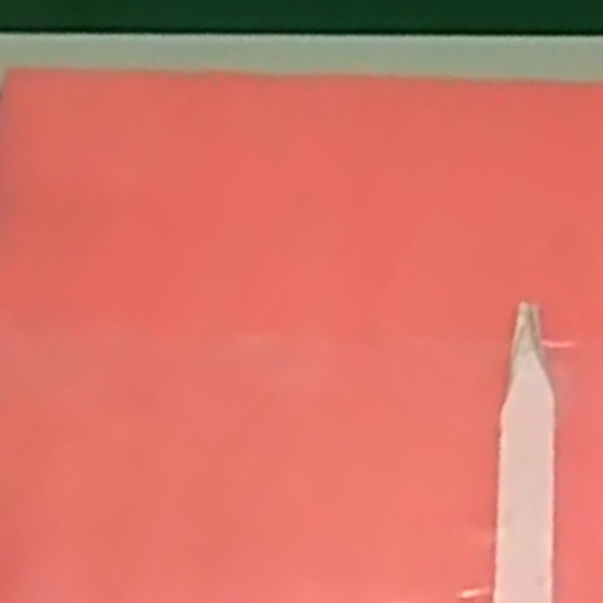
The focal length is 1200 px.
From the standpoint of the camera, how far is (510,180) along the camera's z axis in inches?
19.48

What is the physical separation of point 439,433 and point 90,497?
125 millimetres

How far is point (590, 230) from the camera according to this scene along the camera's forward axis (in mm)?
485

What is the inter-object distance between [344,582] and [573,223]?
7.10 inches

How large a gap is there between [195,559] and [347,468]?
0.202 ft

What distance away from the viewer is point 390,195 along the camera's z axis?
0.499 meters

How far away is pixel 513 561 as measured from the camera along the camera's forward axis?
40.0 cm

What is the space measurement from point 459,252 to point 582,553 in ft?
0.451

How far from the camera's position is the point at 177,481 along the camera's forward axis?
1.398ft

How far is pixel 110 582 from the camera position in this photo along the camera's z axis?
1.339ft

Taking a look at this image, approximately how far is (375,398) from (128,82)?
0.662 feet

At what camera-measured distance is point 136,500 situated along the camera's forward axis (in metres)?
0.424

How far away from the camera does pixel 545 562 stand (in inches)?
15.61

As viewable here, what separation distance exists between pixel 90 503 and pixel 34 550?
0.024 metres

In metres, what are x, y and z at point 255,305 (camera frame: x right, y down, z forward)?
(-0.017, 0.002, 0.472)

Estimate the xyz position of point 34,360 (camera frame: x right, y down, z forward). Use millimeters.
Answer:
(-99, 23, 464)

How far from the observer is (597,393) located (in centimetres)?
44.6

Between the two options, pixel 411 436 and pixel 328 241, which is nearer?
pixel 411 436

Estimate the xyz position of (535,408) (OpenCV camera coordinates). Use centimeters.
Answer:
(8.6, 3.9, 43.8)
